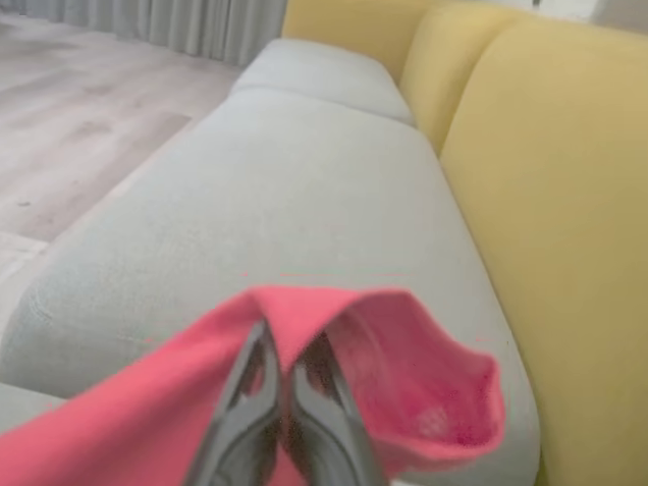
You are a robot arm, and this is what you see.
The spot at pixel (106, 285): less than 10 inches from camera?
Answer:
no
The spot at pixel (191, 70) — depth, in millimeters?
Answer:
2939
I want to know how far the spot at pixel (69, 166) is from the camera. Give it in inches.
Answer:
58.2
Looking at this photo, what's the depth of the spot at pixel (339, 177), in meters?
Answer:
0.851
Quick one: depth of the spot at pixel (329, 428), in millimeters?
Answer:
69
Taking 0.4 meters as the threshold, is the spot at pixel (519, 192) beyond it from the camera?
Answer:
yes
